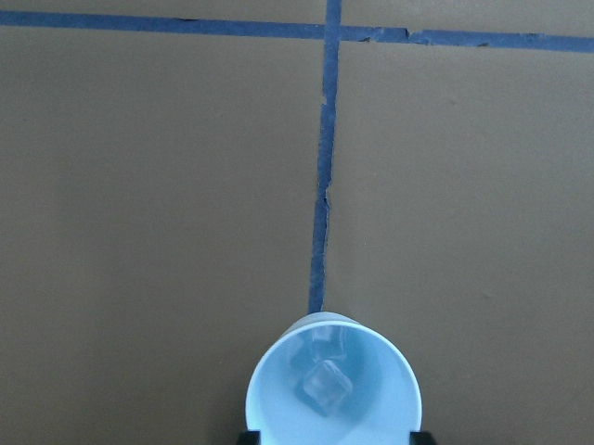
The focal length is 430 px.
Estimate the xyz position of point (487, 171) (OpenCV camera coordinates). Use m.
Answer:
(0.120, -0.032, 0.271)

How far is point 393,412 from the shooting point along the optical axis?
0.21 metres

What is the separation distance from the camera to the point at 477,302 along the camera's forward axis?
269 mm

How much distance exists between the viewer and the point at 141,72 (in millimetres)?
277

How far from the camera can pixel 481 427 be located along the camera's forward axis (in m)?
0.27

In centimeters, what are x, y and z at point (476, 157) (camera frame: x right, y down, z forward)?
(11.3, -4.1, 27.2)

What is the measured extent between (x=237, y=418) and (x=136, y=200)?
0.15 metres

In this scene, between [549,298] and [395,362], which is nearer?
[395,362]

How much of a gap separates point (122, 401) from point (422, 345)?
0.19m

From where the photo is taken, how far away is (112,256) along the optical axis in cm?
27.4

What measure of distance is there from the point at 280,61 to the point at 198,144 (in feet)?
0.25

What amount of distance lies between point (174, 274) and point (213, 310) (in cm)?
3.3

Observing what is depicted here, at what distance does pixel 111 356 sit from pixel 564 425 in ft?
0.94

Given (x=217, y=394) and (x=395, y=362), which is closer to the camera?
(x=395, y=362)

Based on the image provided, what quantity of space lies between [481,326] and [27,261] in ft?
0.95

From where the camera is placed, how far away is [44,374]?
0.27m

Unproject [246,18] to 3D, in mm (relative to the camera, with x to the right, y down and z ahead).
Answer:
(-33, -131, 277)

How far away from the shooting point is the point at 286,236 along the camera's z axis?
272 mm

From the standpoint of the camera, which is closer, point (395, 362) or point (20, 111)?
point (395, 362)

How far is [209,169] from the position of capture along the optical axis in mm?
274

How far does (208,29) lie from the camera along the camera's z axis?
0.28 metres
